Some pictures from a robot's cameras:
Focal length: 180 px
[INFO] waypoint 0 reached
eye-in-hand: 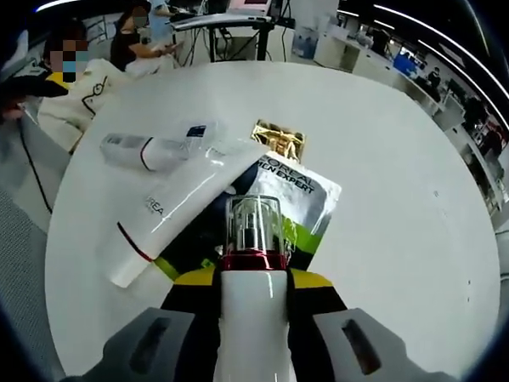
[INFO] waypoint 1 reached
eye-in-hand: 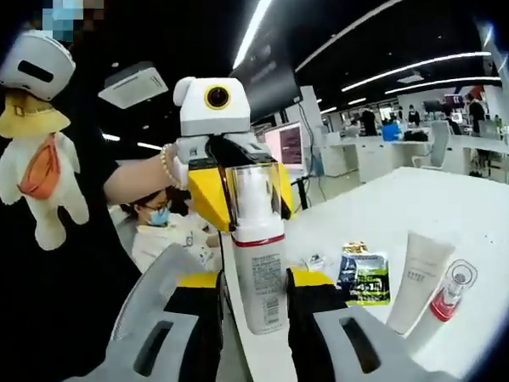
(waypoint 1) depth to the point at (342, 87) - 445.1 cm
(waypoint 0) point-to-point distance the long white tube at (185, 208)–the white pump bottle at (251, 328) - 9.5 cm
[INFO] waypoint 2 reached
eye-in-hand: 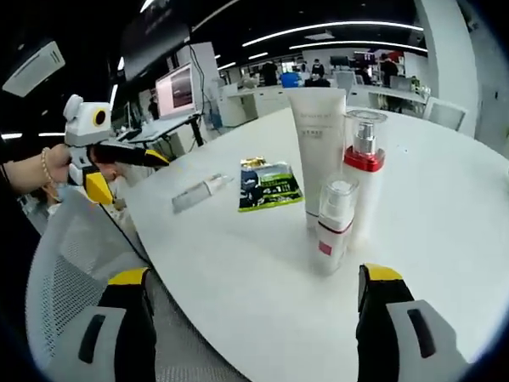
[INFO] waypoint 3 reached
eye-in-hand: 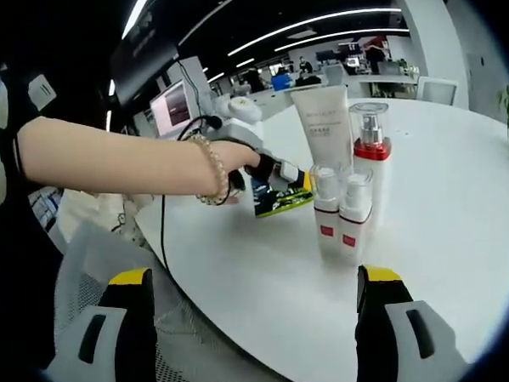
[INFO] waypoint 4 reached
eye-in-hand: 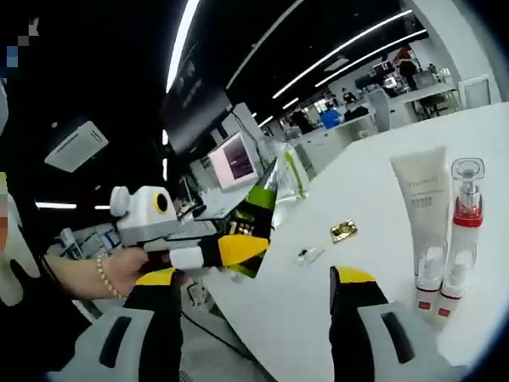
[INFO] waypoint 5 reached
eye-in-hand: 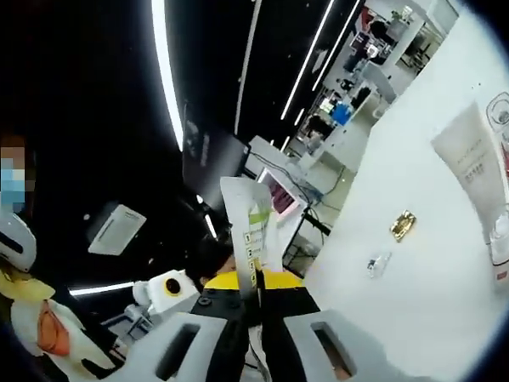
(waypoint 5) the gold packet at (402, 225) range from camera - 28.3 cm
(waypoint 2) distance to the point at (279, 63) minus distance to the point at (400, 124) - 376.6 cm
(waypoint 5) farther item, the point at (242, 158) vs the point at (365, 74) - the point at (365, 74)
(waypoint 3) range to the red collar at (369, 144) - 14.4 cm
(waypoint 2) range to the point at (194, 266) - 24.0 cm
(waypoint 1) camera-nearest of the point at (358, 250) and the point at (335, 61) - the point at (358, 250)
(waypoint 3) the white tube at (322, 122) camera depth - 17.0 cm
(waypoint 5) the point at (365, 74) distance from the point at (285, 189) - 314.7 cm
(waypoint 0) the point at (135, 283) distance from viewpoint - 11.0 cm
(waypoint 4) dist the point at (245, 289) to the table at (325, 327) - 23.4 cm
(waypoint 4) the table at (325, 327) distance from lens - 19.1 cm
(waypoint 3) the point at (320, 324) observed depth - 14.3 cm
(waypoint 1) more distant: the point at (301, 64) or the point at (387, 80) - the point at (387, 80)
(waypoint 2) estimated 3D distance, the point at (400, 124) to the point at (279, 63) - 512.4 cm
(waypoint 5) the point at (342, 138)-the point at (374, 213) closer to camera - the point at (374, 213)
